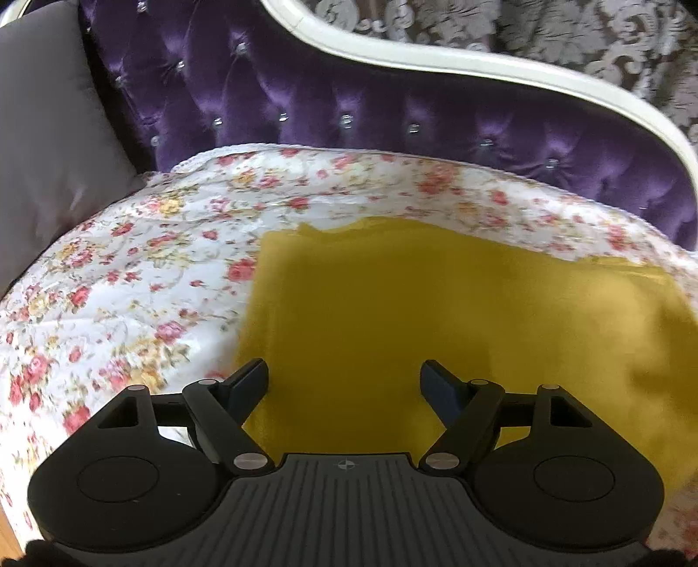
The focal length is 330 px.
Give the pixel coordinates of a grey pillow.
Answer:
(48, 131)

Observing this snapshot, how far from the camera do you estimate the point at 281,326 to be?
0.183m

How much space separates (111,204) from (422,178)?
0.362 meters

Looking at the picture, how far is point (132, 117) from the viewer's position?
352mm

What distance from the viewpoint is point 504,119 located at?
32.4 centimetres

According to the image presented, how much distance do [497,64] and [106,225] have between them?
497mm

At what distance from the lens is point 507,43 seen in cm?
30.6

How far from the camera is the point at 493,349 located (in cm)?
17.4

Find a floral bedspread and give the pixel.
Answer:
[131, 271]

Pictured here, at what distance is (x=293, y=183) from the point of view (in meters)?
0.333

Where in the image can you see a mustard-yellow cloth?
[436,314]

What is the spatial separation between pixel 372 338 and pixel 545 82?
400 mm

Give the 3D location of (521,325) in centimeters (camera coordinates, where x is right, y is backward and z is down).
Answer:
(11.4, -18.7, 2.2)

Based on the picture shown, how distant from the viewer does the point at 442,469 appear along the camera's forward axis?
5.7 centimetres

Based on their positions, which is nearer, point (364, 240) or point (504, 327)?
point (504, 327)

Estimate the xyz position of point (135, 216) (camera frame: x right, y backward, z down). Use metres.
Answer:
(-0.219, -0.283, -0.078)

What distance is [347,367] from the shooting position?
166 mm

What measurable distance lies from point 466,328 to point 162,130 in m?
0.475

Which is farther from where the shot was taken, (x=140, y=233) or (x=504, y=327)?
(x=140, y=233)

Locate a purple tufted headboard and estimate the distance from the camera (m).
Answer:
(349, 100), 0.370 m

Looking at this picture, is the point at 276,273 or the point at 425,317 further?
the point at 276,273
